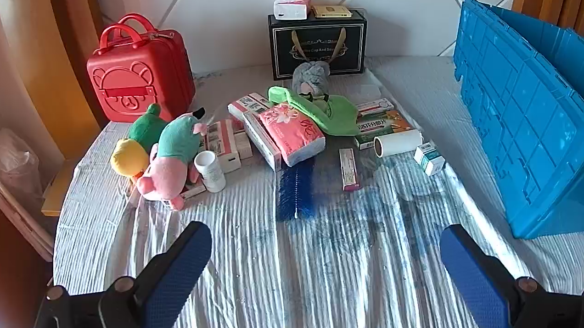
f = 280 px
1. If the white paper roll were pushed a little toward the right edge of the frame, would it get farther from the centre?
(A) no
(B) yes
B
2. If I tell someone standing where the camera is to look left of the white bottle located at (x=210, y=171) to find the white paper roll, is that correct advice?
(A) no
(B) yes
A
